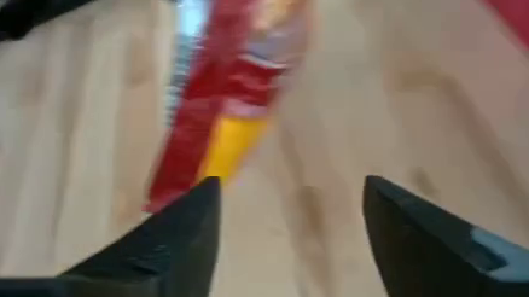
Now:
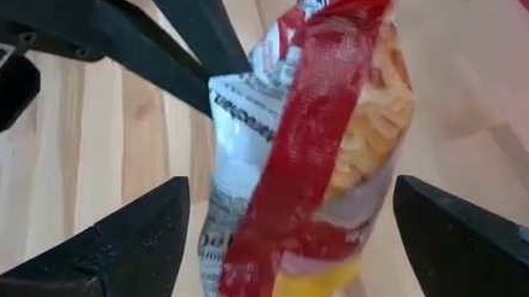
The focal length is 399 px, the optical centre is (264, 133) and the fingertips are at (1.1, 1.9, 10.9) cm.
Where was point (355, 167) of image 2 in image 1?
[273, 13]
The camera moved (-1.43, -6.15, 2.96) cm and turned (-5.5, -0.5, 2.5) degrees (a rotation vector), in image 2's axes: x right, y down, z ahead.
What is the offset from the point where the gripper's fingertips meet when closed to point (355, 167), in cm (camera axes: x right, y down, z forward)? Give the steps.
Same point in image 1: (273, 13)
Lens distortion: small
Without the rotation = (273, 13) rotated by (5.5, 0.5, -2.5) degrees = (271, -31)
Shift in y = -31 - 167 = -198 px
Pixels from centre = -31 - 133 = -164 px
Depth = (focal length × move down - pixels from centre × move ahead) / shift = (399 × (-6.15) - (-164) × 2.96) / (-198) = (-2453.85 - (-485.44)) / (-198) = -1968.41 / (-198) = 9.9 cm
Right of the camera = (x - centre x) × depth / focal length = (355 - 264) × 9.9 / 399 = 2.3 cm
Down from the camera = (y - centre y) × depth / focal length = (167 - 133) × 9.9 / 399 = 0.8 cm
Offset = (right, down, depth) - fingertips = (2.3, 0.8, 9.9) - (1.1, 1.9, 10.9) = (1.2, -1.1, -1.0) cm
Is that point where the fingertips would close? maybe
